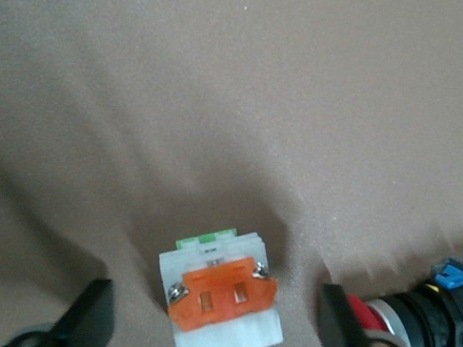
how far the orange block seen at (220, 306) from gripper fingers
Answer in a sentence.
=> I estimate 3.6 centimetres.
